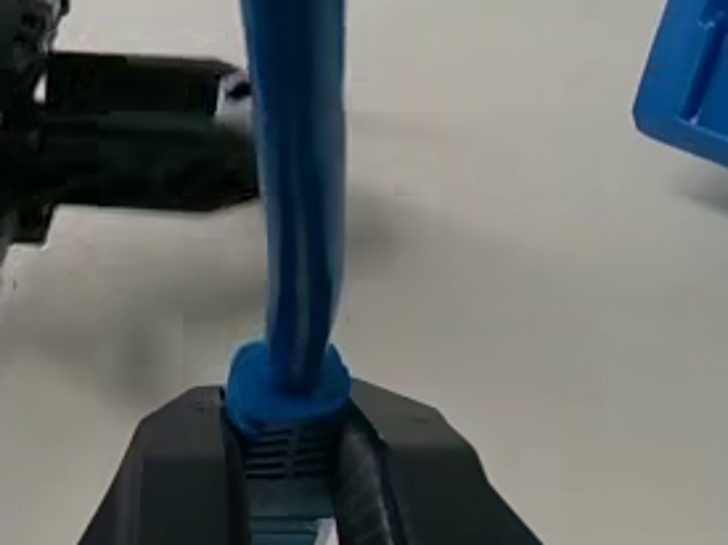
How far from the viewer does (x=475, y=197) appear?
29.8 cm

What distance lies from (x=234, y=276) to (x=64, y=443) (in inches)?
2.78

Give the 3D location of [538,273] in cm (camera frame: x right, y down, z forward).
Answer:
(4.1, 0.1, 26.8)

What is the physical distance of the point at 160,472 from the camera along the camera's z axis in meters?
0.074

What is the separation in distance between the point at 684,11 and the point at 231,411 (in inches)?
7.23

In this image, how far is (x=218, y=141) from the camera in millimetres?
266

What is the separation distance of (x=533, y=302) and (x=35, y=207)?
0.431 ft

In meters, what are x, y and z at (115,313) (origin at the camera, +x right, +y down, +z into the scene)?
(-0.078, 0.013, 0.323)

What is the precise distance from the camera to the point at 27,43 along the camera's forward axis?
26.5cm

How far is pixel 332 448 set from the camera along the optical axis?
0.302ft

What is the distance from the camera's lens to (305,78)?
0.066 m

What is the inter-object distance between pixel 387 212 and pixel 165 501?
0.239 meters

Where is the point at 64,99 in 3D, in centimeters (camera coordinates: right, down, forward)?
(-7.8, -4.6, 26.6)

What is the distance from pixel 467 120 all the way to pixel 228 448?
0.839 feet

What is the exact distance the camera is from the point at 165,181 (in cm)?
26.7

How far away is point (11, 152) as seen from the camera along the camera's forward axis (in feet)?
0.854

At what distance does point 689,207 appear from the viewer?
0.265 meters

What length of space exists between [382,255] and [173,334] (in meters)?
0.066
